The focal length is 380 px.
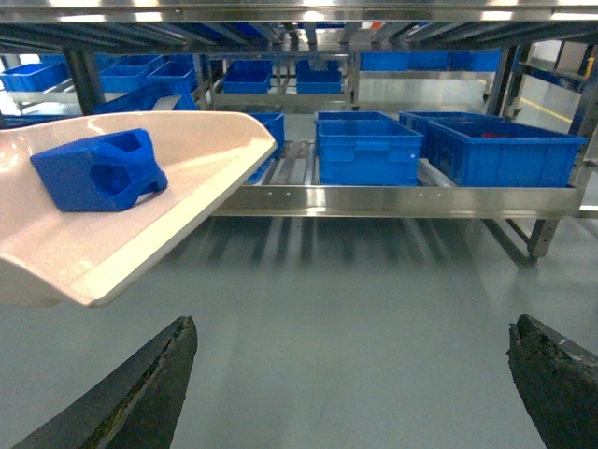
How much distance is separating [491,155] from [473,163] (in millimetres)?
56

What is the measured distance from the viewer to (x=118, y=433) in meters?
0.066

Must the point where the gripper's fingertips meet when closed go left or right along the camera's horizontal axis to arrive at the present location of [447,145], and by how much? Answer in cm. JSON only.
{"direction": "right", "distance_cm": 47.9}

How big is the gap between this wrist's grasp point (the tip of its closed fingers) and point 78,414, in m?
0.062

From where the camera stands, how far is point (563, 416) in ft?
0.253

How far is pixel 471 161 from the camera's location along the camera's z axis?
1.183 meters

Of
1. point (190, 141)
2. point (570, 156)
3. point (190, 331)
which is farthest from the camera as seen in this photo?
point (570, 156)

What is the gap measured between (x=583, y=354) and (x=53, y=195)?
339mm

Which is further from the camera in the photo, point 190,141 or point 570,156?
point 570,156

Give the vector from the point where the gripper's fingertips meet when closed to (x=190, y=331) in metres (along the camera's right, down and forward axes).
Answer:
(-0.038, 0.002, -0.008)

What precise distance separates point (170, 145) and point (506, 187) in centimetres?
116.2

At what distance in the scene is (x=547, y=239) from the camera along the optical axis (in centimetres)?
138.4

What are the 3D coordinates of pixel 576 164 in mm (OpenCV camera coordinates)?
(881, -224, 1209)

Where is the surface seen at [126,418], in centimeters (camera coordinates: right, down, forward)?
(-3.3, 3.4, 6.8)

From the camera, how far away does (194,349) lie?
10.0cm

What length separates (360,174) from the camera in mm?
1178

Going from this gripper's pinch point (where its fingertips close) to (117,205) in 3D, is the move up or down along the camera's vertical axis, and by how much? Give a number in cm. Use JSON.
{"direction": "up", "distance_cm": 4.3}

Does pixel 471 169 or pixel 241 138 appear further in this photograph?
pixel 471 169

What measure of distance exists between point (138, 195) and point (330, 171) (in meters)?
0.924

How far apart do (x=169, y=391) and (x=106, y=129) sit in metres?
0.323

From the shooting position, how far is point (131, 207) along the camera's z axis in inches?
11.16

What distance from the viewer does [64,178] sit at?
0.280 meters

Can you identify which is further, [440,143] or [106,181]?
[440,143]

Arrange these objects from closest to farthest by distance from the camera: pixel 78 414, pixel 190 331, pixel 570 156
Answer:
pixel 78 414
pixel 190 331
pixel 570 156

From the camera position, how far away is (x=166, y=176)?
32.3 centimetres

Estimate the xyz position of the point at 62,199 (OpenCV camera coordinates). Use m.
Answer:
(-0.191, -0.026, 0.289)

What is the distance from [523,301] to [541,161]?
1.645 ft
